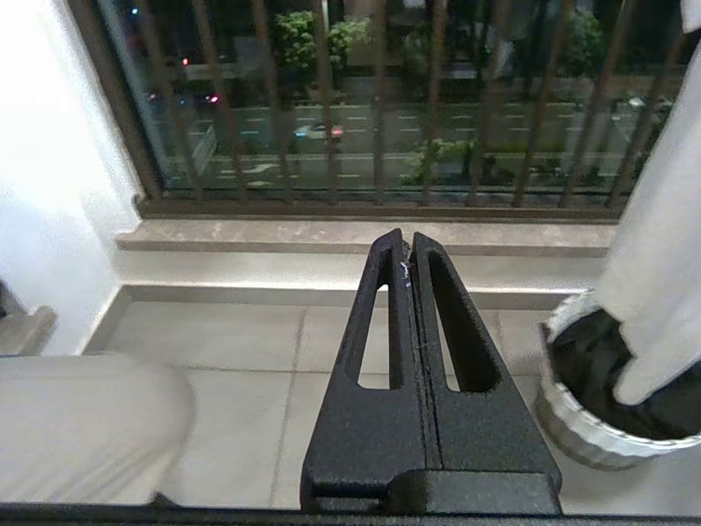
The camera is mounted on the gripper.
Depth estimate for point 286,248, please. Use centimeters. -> 129.3
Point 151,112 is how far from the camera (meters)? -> 1.230
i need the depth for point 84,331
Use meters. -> 1.315
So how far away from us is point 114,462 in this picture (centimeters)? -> 51.5
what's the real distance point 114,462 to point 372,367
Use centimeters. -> 80.3
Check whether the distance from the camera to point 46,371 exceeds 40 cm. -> Yep.
